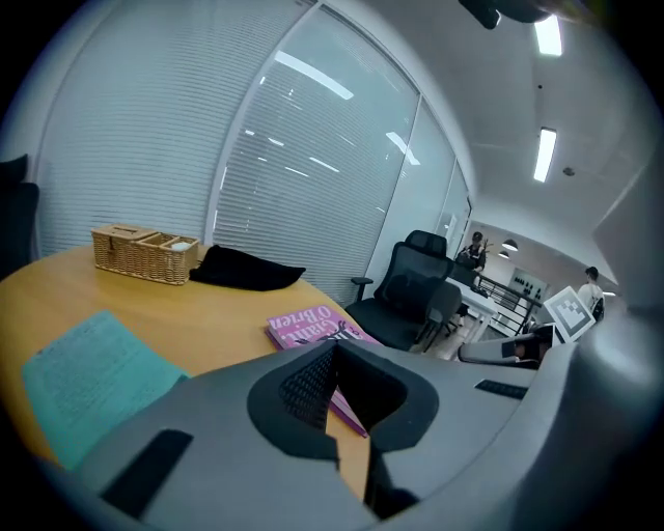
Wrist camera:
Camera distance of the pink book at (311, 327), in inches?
Roughly 11 inches.
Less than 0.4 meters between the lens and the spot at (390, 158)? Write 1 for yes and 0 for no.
0
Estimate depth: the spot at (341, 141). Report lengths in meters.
0.71 meters from the camera.
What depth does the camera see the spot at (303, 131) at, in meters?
I'd estimate 0.59 meters.
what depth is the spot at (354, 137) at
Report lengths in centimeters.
Roughly 73 centimeters from the viewpoint.
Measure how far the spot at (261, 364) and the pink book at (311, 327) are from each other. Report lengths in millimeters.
Around 218 millimeters, point to point.
